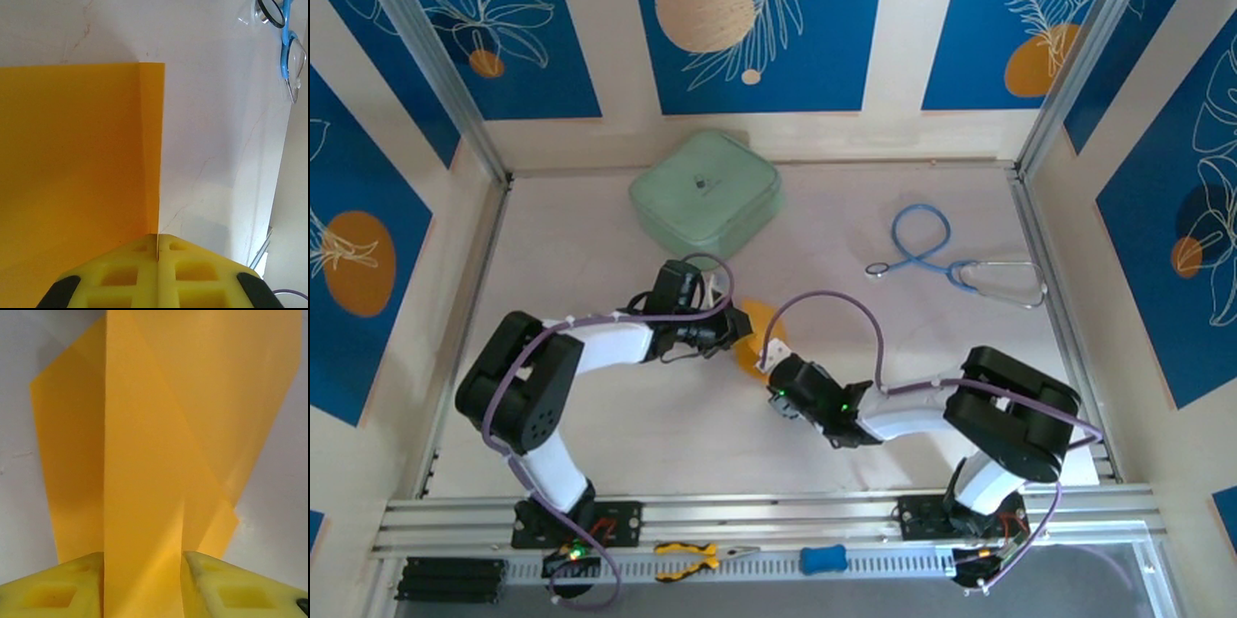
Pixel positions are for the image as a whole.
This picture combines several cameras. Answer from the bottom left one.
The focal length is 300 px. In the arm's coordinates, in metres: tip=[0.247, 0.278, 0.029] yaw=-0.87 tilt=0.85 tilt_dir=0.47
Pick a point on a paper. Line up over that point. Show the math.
Paper: pixel (160, 431)
Going straight down, the gripper lands at: (147, 567)
Error right in the picture ≈ 0.006 m
Error up in the picture ≈ 0.050 m
Picture right, in the arm's axes = (cos(yaw), sin(yaw)) = (cos(-0.87), sin(-0.87)) = (0.645, -0.764)
Picture up, in the arm's axes = (-sin(yaw), cos(yaw)) = (0.764, 0.645)
Move = error right * picture right + error up * picture up = 0.006 * (0.645, -0.764) + 0.050 * (0.764, 0.645) = (0.042, 0.028) m
Goal = tip + move = (0.247, 0.278) + (0.042, 0.028) = (0.289, 0.306) m
Distance to move = sqrt(0.042^2 + 0.028^2) = 0.050 m
Lined up to begin with (within 0.02 m)? 0.050 >= 0.02, so no
